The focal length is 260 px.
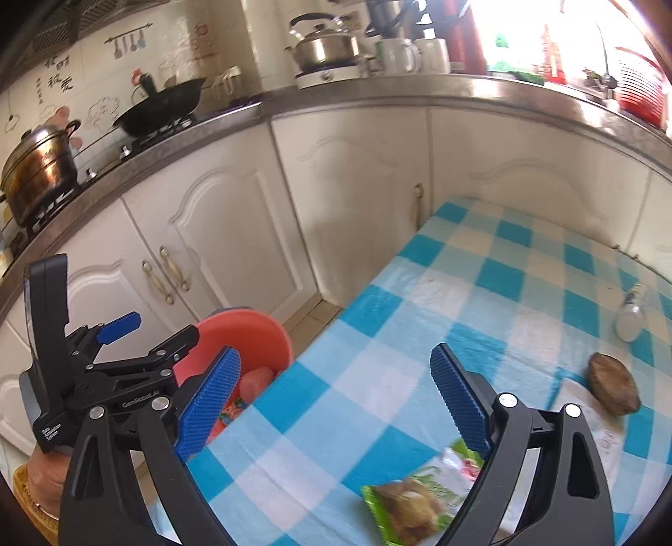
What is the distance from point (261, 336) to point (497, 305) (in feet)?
1.133

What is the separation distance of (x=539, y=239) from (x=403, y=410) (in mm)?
310

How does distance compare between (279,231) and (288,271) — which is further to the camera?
(288,271)

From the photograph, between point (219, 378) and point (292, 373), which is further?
point (292, 373)

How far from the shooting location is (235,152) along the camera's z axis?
21.26 inches

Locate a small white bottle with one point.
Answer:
[630, 315]

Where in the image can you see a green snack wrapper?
[415,504]

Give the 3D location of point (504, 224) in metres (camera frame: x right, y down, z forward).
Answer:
(0.250, -0.081, 0.326)

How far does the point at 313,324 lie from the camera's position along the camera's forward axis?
99.2 cm

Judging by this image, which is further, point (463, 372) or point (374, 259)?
point (374, 259)

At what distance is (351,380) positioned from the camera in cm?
19.7

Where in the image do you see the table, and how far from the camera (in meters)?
(462, 273), 0.266 meters

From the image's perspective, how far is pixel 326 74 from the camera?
56.8 centimetres

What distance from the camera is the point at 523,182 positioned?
316mm

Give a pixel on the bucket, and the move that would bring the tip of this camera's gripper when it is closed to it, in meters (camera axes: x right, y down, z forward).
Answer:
(251, 323), offset (-0.138, 0.036, 0.263)

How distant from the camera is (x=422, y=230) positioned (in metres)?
0.341

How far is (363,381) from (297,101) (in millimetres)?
548

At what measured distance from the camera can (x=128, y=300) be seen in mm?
440

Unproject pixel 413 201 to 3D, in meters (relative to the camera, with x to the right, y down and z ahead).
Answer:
(0.151, -0.152, 0.485)

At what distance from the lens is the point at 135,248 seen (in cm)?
42.5

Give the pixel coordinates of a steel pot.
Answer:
(38,172)

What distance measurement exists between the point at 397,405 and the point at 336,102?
1.681 feet
